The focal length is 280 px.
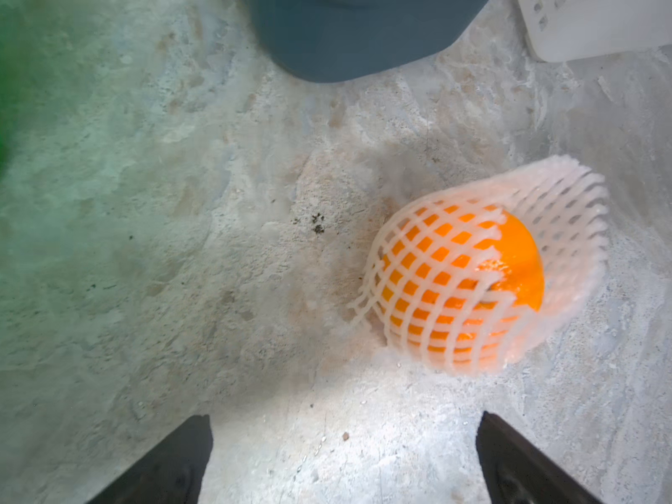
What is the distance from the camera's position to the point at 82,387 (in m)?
0.127

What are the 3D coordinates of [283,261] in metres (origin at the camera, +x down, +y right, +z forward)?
(0.005, -0.027, 0.150)

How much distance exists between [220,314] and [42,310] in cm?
7.3

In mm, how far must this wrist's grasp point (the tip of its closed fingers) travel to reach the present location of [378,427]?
69

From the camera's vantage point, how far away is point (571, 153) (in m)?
0.198

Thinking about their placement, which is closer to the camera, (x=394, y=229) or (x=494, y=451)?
(x=494, y=451)

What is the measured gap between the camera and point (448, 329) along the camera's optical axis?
0.388ft

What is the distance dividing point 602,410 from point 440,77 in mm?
233

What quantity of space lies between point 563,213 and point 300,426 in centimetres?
16.3

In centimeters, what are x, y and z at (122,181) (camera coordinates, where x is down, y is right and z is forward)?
(-3.1, -10.1, 14.0)

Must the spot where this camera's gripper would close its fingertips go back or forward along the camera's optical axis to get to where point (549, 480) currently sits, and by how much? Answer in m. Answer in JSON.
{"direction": "back", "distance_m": 0.034}

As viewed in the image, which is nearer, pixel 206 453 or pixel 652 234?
pixel 206 453

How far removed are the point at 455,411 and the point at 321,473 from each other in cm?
8.1

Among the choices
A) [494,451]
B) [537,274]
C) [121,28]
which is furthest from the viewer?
[121,28]

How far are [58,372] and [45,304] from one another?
28 millimetres

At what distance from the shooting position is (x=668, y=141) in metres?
0.219

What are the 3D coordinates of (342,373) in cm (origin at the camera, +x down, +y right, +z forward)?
(6.1, 0.4, 14.9)

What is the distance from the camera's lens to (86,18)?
144 mm

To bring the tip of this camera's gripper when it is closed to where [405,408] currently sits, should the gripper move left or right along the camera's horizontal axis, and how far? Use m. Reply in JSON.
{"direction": "right", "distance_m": 0.035}

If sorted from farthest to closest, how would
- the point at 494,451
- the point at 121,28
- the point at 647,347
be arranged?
1. the point at 647,347
2. the point at 121,28
3. the point at 494,451

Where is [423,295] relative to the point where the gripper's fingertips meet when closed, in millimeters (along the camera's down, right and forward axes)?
(-35, 34, 27)

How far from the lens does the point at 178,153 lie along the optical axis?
146 millimetres

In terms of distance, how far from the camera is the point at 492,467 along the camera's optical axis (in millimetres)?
79

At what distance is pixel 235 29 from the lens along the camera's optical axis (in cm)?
15.8

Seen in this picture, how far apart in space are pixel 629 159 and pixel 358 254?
22.8 centimetres

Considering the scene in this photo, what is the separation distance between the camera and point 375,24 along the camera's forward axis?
0.477ft
